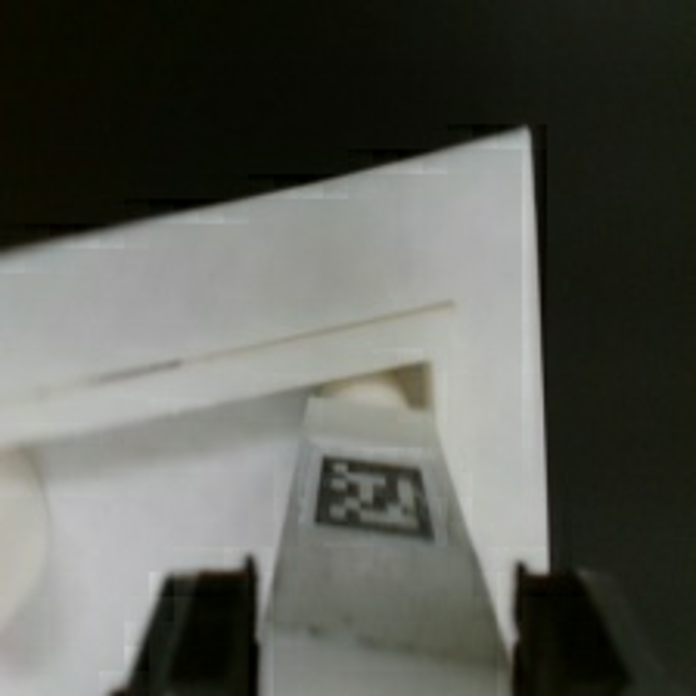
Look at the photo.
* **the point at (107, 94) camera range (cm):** 14.1
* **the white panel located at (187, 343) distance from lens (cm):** 12.0
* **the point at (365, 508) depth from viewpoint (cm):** 8.0
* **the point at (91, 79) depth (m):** 0.140
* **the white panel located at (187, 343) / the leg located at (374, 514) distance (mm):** 62
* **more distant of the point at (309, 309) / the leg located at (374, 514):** point at (309, 309)
